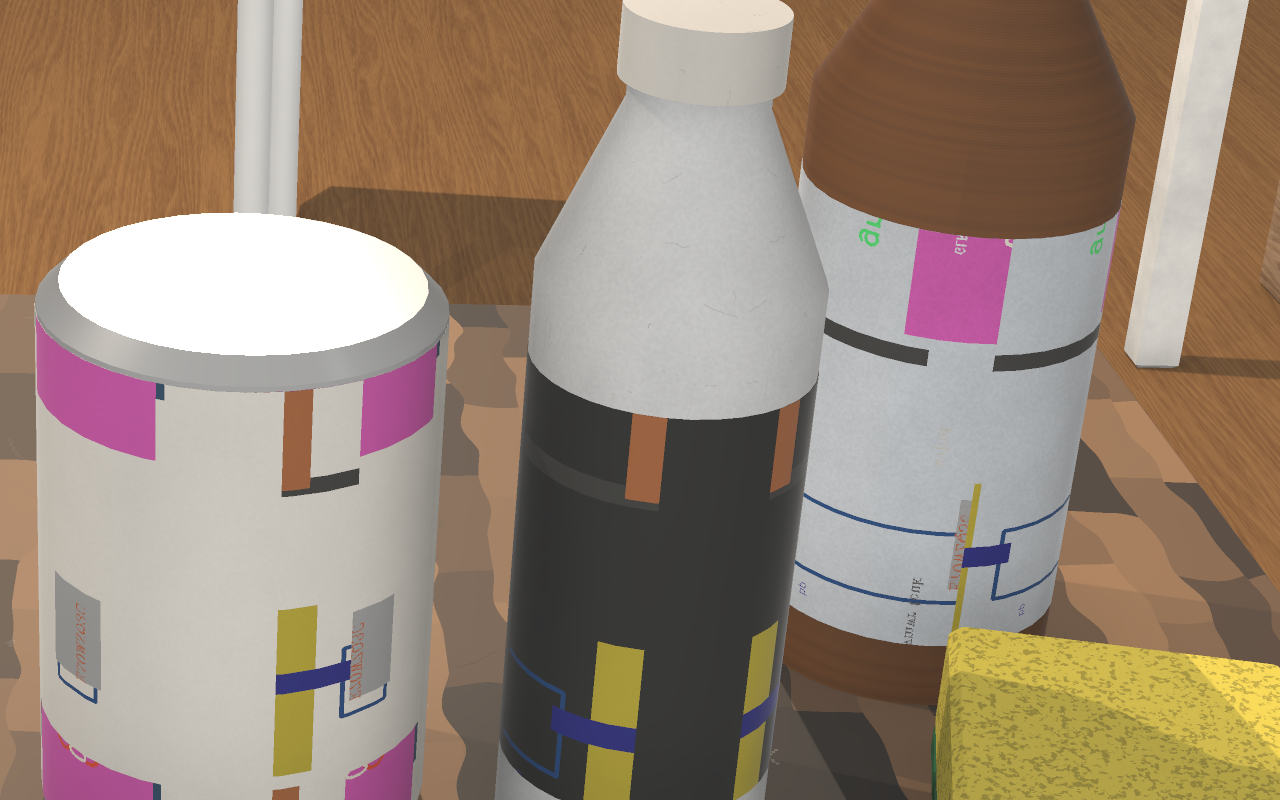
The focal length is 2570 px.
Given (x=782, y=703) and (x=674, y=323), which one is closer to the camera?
(x=674, y=323)

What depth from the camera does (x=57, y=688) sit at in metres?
0.474

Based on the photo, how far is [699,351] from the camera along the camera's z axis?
17.57 inches

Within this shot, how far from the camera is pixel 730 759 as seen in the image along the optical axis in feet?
1.604

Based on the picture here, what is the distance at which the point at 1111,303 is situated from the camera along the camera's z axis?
8.263 feet

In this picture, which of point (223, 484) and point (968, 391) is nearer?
point (223, 484)

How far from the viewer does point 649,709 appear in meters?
0.477

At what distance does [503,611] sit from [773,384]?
0.148 m

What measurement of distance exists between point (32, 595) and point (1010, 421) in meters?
0.219

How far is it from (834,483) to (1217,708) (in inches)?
3.64

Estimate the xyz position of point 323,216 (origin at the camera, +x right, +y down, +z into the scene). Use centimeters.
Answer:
(-31.4, -18.2, 254.8)

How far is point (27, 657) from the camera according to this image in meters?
0.548

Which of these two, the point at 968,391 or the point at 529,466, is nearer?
the point at 529,466

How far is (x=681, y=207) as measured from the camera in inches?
17.48

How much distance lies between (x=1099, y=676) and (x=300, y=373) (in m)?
0.183

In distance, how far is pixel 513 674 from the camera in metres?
0.493

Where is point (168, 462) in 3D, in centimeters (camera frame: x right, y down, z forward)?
(-8.0, 1.1, 43.8)

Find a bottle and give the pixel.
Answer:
[665, 429]
